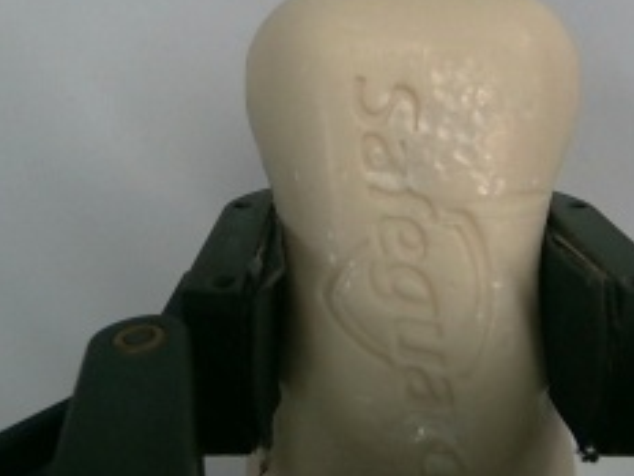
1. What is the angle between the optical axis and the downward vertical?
3°.
